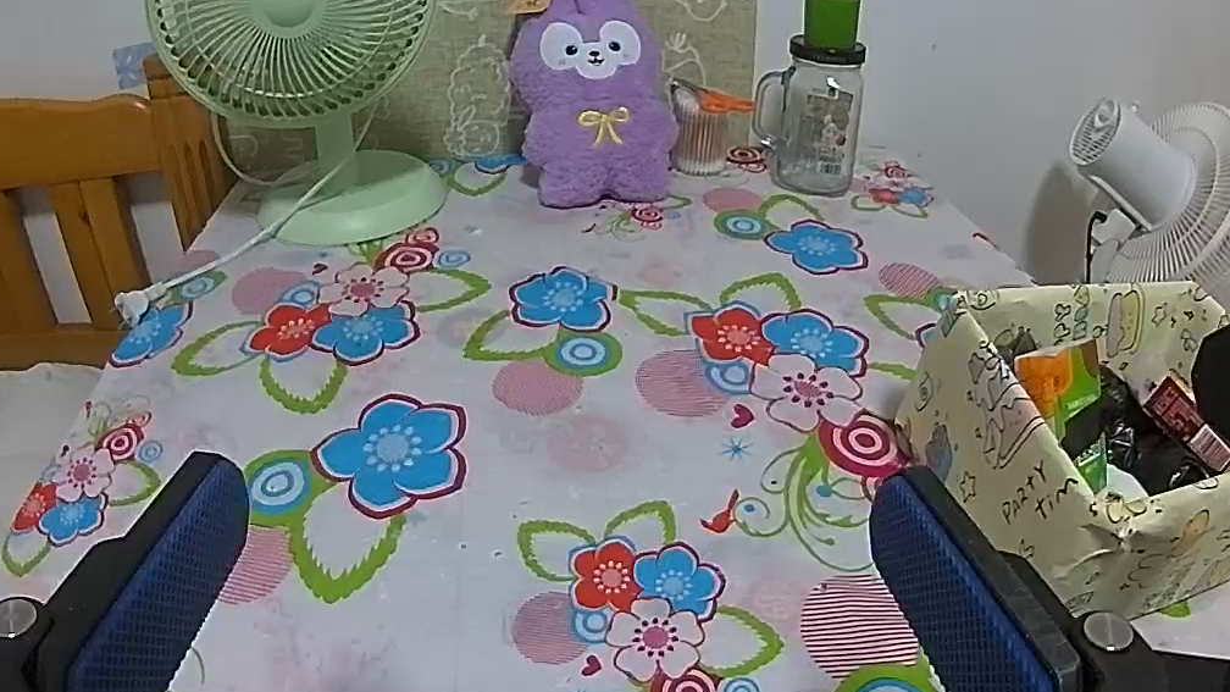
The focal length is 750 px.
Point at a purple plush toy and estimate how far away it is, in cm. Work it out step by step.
Position in the image: (593, 95)
Endpoints: (522, 107), (662, 81)
Span in the image = √((662 - 522)² + (107 - 81)²) = 142 px
True span ≈ 13.1 cm
Distance = focal length · true span / span in the image = 750 · 13.1 / 142 = 69.2 cm
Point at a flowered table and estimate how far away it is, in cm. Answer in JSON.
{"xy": [499, 492], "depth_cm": 37.0}
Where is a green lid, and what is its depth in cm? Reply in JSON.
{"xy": [832, 17], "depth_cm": 62.0}
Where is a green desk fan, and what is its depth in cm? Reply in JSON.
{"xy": [294, 4], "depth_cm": 47.9}
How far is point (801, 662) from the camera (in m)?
0.270
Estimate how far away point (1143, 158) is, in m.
0.664
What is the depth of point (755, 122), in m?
0.793
